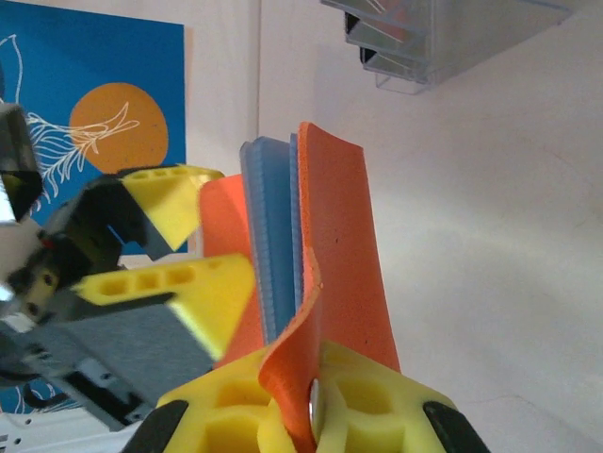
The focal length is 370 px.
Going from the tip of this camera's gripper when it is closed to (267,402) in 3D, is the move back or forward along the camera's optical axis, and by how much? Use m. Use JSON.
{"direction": "back", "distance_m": 0.023}

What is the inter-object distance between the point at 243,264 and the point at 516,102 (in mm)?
140

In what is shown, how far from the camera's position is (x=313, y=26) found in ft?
1.320

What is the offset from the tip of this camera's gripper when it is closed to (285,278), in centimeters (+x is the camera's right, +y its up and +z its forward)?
(-0.5, 2.0, 0.4)

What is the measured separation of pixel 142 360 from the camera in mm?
134

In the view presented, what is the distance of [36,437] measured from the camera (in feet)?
1.251

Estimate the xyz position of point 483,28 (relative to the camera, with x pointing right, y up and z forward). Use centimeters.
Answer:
(9.0, 9.7, 18.0)

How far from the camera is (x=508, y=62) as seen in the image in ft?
0.551

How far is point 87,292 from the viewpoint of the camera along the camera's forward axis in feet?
0.439

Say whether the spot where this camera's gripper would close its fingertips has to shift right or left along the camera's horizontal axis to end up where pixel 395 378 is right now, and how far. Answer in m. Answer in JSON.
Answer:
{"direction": "right", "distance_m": 0.017}

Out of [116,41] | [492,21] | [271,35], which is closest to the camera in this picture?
[492,21]

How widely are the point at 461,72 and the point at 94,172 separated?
0.630 meters

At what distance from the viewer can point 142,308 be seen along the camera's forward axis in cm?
12.5

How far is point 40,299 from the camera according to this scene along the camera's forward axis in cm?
15.6

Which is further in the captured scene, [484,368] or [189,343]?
[484,368]

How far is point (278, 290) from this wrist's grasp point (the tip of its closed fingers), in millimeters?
19

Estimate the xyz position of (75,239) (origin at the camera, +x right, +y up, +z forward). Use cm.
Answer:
(-11.4, -0.6, 18.7)

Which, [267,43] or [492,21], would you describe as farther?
[267,43]

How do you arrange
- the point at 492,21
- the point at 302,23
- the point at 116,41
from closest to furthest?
the point at 492,21 < the point at 302,23 < the point at 116,41

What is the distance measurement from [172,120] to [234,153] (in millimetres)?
124

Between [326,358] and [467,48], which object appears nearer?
[326,358]

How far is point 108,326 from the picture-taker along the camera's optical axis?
12.4 cm

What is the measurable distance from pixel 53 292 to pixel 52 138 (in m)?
0.567

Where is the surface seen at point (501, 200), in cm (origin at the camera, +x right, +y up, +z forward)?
(9.5, 1.2, 17.3)

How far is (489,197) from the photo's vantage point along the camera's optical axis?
18.0cm

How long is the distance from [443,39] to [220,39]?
1.859ft

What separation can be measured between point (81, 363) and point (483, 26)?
23.0 centimetres
